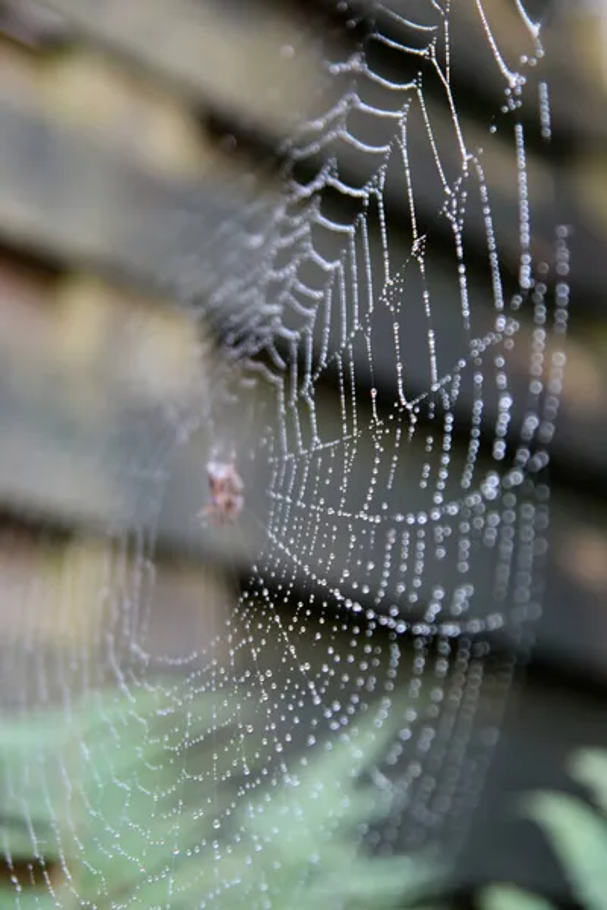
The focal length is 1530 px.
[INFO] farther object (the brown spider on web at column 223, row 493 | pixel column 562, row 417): pixel column 562, row 417
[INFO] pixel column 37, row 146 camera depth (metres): 0.278
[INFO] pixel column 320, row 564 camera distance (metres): 0.293
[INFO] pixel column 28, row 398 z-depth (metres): 0.278
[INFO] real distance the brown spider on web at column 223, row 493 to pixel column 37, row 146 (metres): 0.072
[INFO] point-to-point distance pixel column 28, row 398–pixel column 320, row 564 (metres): 0.064
